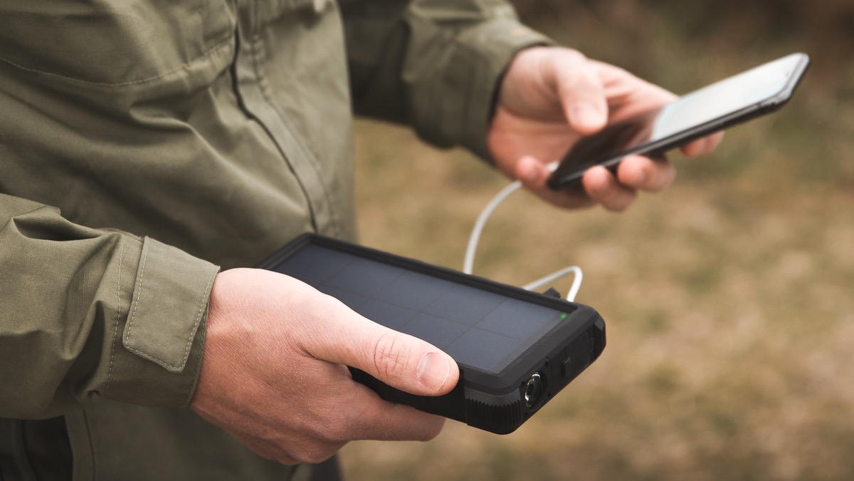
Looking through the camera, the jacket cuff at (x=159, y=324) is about 63.7 cm away.
